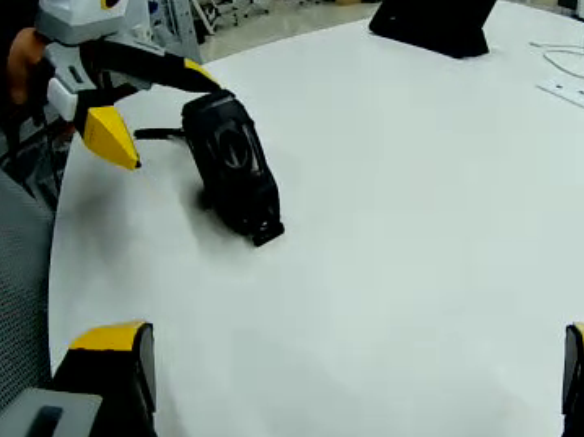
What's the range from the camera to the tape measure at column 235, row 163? 21.9 cm.
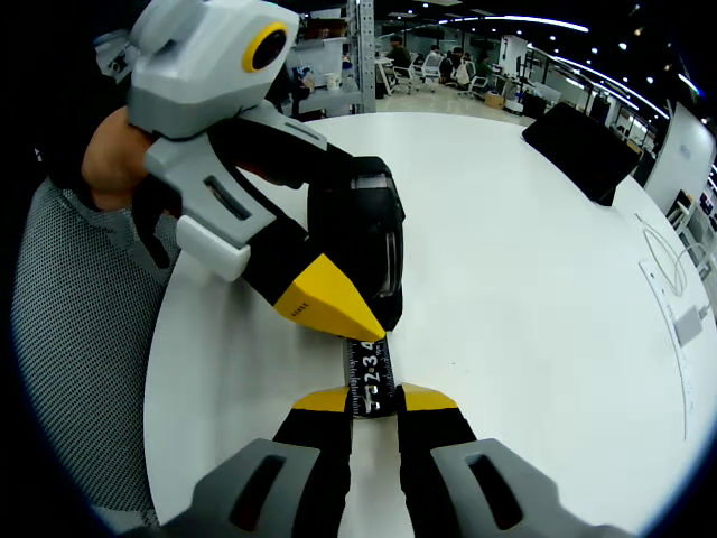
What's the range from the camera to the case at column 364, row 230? 9.7 cm.
